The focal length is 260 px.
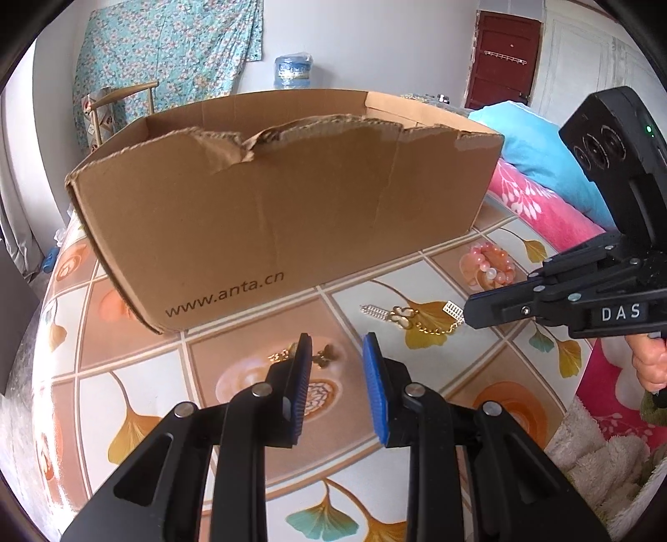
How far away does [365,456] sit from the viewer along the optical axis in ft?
0.330

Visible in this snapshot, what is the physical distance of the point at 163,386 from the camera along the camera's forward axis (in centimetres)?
11.3

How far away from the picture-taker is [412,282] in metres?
0.185

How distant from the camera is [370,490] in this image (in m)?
0.088

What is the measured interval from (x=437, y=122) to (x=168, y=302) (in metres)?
0.288

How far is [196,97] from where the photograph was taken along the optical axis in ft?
3.931

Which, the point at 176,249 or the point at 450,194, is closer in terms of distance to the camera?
the point at 176,249

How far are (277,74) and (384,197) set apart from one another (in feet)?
5.835

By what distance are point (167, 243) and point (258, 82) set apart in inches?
75.55

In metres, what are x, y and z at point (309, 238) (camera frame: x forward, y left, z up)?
(0.141, 0.013, 0.024)

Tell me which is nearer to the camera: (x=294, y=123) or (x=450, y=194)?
(x=294, y=123)

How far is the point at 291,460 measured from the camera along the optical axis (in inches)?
3.82

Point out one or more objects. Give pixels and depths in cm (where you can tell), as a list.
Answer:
- cardboard box (284, 209): 11.9 cm
- gold chain (434, 329)

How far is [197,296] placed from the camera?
0.127 metres

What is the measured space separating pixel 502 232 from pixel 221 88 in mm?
1847

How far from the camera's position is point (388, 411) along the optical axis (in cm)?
7.4

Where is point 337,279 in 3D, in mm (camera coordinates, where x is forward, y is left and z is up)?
(180, -3, 1)

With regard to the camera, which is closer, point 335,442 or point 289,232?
point 335,442
